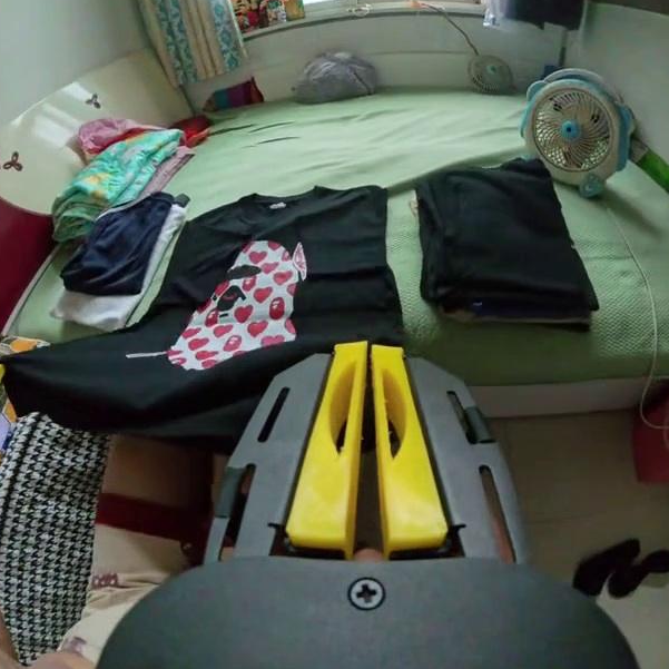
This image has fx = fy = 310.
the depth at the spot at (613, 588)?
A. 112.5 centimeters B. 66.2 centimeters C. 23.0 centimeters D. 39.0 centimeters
D.
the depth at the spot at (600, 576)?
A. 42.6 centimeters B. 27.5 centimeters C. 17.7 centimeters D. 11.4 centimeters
A.
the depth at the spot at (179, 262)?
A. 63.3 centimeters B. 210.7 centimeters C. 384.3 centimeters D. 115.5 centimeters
A.
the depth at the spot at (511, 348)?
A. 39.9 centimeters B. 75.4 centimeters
A.
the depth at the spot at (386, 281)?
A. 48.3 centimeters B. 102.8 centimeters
A.
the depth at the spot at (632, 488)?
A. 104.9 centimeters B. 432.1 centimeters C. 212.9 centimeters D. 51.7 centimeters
D.
